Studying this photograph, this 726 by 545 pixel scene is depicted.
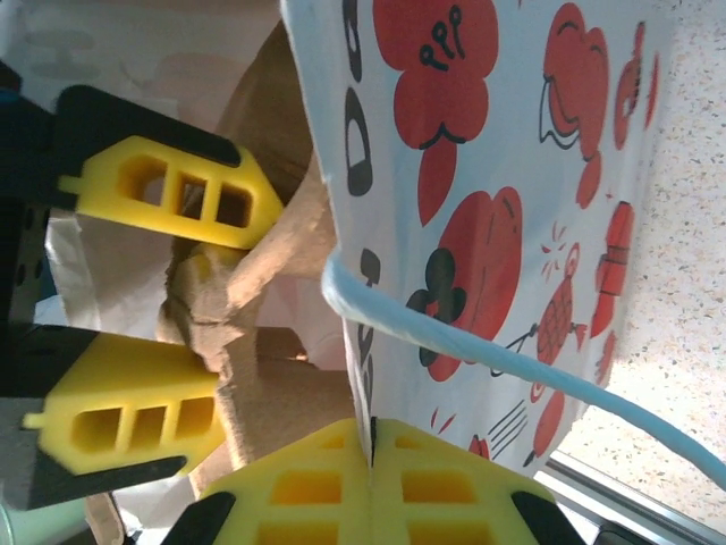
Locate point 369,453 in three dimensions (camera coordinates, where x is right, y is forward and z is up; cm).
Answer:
(0.1, 7.2, -2.9)

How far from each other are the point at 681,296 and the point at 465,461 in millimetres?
282

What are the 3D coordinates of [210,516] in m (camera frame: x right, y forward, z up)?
(-0.020, 0.057, -0.031)

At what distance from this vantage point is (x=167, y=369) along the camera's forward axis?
4.48 inches

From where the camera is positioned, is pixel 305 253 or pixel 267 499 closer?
pixel 267 499

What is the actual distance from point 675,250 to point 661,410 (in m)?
0.11

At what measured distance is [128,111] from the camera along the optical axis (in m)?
0.10

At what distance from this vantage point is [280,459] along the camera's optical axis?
0.237 feet

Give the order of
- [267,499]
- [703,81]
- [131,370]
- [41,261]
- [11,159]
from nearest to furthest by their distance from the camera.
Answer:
[267,499] → [11,159] → [131,370] → [41,261] → [703,81]

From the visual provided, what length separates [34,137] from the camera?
0.280 feet

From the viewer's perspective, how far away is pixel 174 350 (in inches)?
4.91

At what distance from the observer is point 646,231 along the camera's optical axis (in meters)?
0.29

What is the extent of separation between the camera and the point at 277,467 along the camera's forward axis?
0.229ft

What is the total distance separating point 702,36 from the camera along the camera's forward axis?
26.0 cm

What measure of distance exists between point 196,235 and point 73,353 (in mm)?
47

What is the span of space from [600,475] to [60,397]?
1.147 ft

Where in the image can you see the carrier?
(465,261)

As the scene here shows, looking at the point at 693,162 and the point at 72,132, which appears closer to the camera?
the point at 72,132
